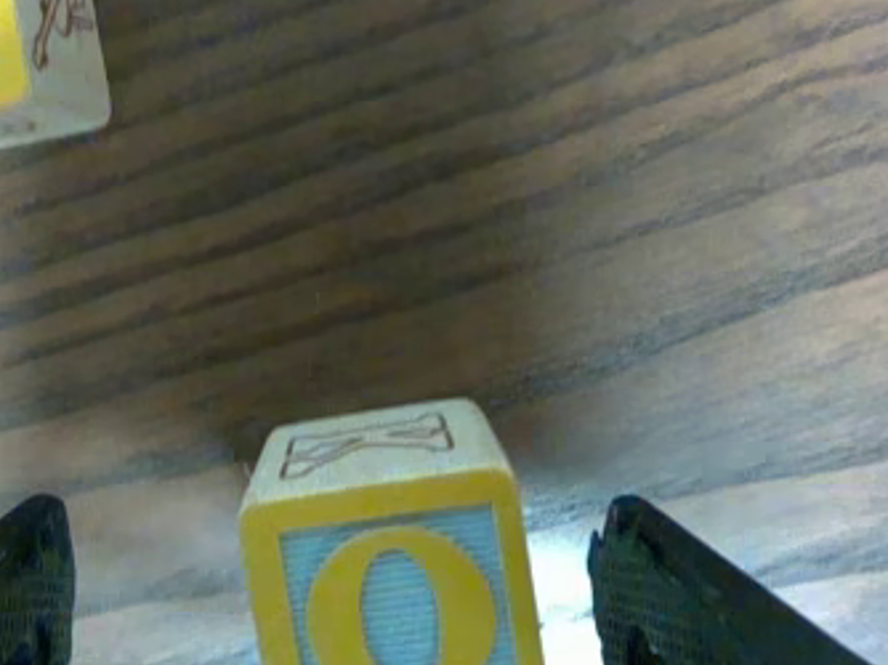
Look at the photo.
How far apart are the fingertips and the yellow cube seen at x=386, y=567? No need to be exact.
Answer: 0.01 meters
